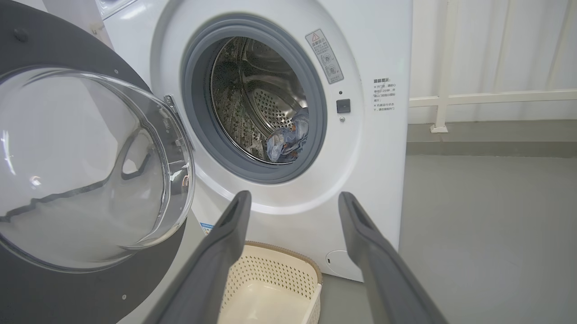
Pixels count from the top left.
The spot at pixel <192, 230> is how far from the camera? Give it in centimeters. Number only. 83.8
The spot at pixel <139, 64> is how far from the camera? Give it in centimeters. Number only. 45.4
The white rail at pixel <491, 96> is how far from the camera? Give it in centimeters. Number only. 89.2
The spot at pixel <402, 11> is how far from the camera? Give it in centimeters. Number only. 25.1
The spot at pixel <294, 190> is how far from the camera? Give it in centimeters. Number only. 48.4
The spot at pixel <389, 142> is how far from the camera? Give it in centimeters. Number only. 33.3
